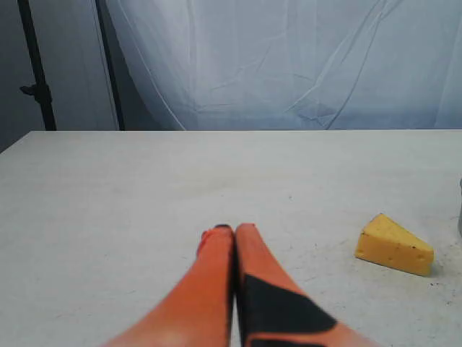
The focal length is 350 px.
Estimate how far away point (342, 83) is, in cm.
69.0
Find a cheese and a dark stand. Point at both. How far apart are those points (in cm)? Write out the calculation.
Cheese: pixel (393, 244), depth ≈ 35.6 cm
Dark stand: pixel (35, 68), depth ≈ 70.9 cm
Difference across the image ≈ 60.5 cm
Depth difference = 70.9 - 35.6 = 35.3 cm
Total distance = √(difference across the image² + depth difference²) = √(60.5² + 35.3²) = 70.0 cm
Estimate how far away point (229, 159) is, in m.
0.574
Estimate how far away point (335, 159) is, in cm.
57.2
